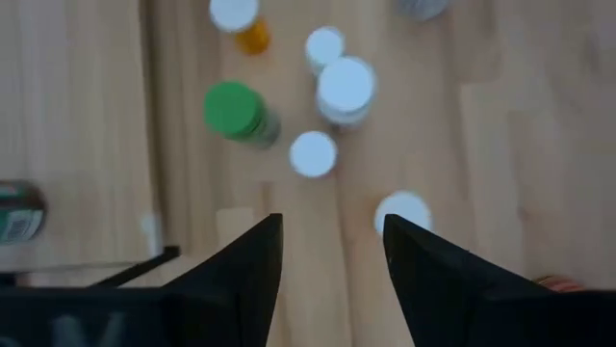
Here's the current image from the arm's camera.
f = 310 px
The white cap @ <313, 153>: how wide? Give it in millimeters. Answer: 40 millimeters
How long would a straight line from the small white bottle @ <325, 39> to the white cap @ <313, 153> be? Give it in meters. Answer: 0.102 meters
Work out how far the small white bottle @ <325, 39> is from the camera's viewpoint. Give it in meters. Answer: 0.272 meters
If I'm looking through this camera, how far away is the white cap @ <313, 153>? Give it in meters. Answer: 0.263 meters
